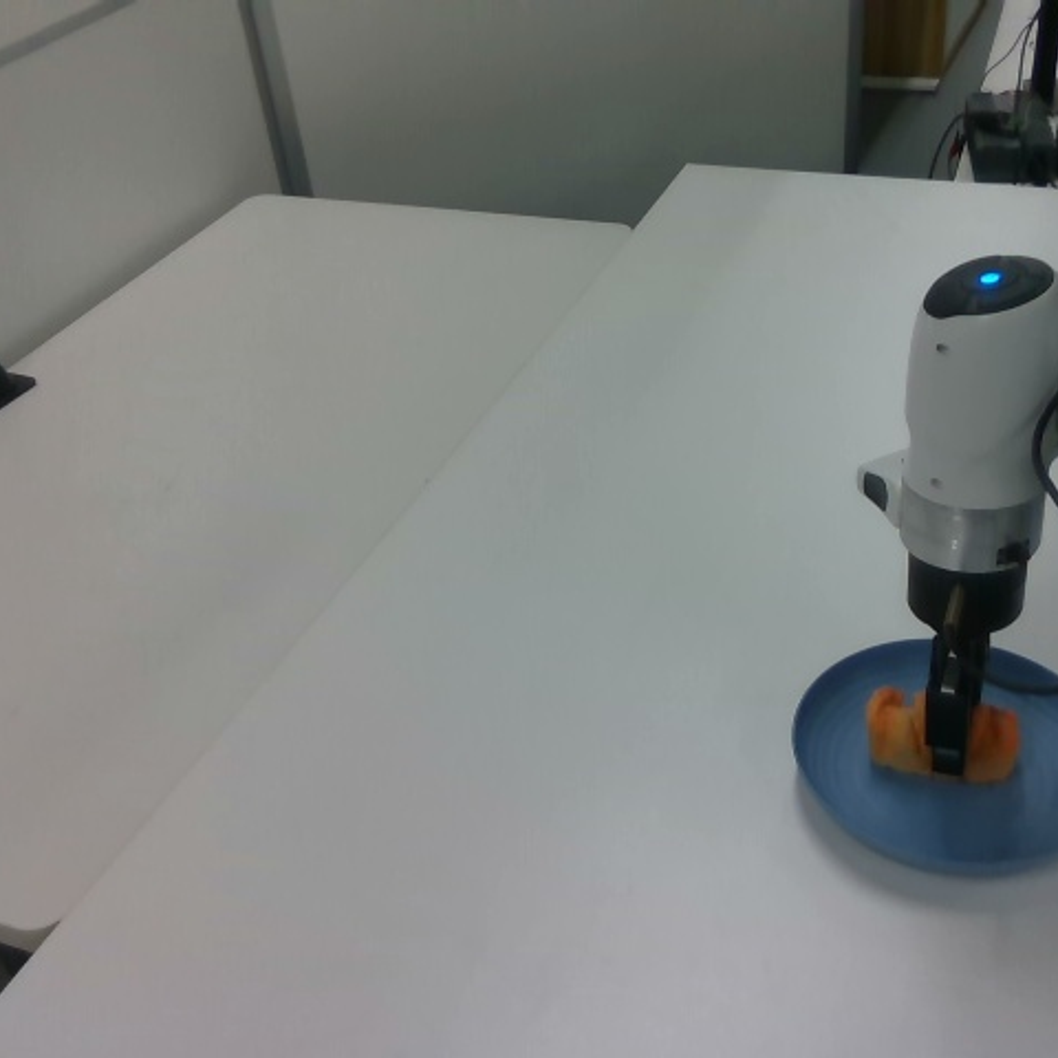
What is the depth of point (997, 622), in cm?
85.7
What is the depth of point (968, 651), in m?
0.867
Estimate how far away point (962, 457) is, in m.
0.786
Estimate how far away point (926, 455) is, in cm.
80.5
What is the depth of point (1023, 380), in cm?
75.4
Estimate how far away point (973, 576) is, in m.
0.853
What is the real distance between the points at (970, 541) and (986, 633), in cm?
7.9
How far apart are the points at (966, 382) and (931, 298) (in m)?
0.055
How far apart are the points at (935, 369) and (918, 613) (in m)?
0.183
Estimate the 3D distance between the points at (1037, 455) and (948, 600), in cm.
11.2
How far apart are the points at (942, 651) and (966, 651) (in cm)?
1.5
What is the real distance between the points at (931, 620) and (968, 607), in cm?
2.9
